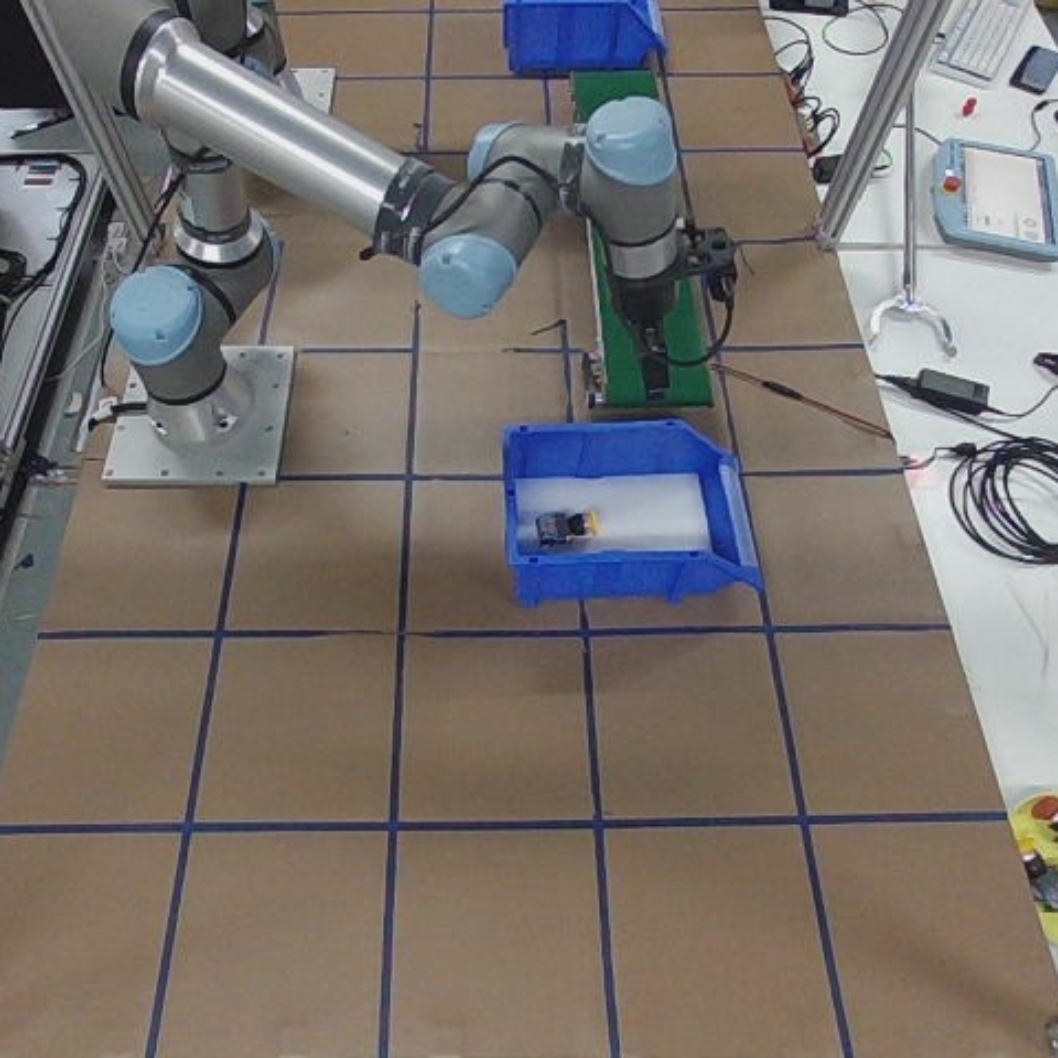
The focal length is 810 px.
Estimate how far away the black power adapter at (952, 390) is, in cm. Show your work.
Physical size ≈ 11.1 cm
Edges: (917, 382), (988, 398)
Size in the image = sqrt((988 - 917)^2 + (398 - 382)^2) = 73 px
Depth = focal length * physical size / size in the image = 810 * 11.1 / 73 = 123.2 cm
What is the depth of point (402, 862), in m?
0.926
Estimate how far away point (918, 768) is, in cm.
96.8
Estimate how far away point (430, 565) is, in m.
1.110
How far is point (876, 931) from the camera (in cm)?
88.5
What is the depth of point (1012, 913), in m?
0.890
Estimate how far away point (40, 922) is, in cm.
89.5
